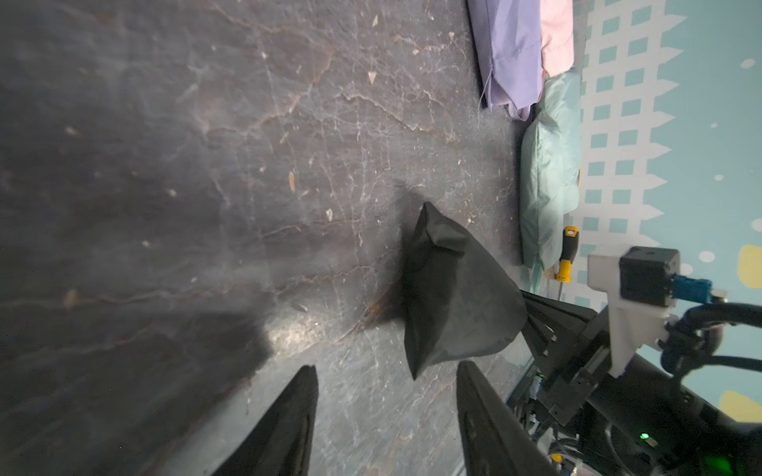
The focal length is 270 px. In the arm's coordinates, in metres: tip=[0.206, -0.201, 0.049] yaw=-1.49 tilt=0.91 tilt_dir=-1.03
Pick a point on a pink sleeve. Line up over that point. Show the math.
Pink sleeve: at (557, 17)
Going straight down, the gripper lands at: (321, 344)
Gap right in the image ≈ 0.236 m
Gap up in the image ≈ 0.215 m
Image right, in the arm's axes = (cos(yaw), sin(yaw)) = (cos(-1.49), sin(-1.49)) = (0.081, -0.997)
Image up, in the arm's axes = (-sin(yaw), cos(yaw)) = (0.997, 0.081)
Move = gap right · image right + gap up · image up = 0.236 · (0.081, -0.997) + 0.215 · (0.997, 0.081) = (0.233, -0.218) m
Target = tip + move = (0.206, -0.201) + (0.233, -0.218) = (0.439, -0.419) m
Distance to move = √(0.233² + (-0.218)²) = 0.319 m
Lined up before moving (within 0.02 m)? 0.319 ≥ 0.02, so no
